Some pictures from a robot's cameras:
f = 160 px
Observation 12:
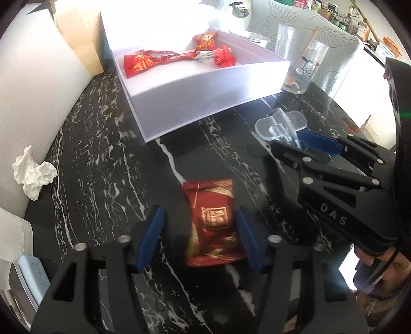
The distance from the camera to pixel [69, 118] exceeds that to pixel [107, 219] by 72mm.
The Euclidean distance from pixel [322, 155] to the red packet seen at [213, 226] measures 163mm.
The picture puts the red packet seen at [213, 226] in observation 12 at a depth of 112mm.
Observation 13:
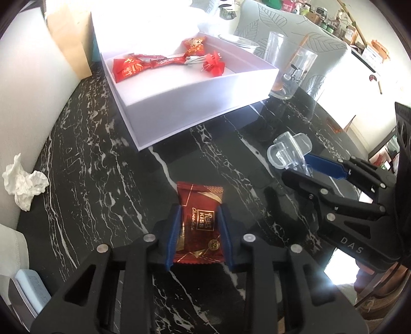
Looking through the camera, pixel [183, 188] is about 131mm away.
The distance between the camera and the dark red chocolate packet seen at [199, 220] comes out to 115mm.
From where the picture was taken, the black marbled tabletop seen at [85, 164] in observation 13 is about 145mm away.
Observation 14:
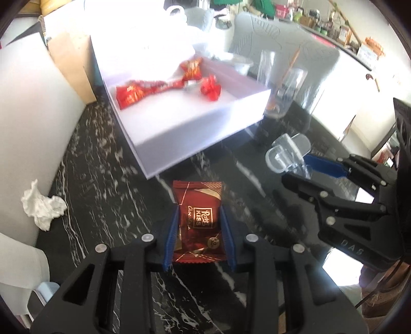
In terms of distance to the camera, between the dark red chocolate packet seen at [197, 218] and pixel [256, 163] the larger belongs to pixel [256, 163].
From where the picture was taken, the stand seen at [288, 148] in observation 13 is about 142mm away.
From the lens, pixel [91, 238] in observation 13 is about 108mm away.
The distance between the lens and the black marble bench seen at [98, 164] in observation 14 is 196mm.
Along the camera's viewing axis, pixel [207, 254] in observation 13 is 105mm out.
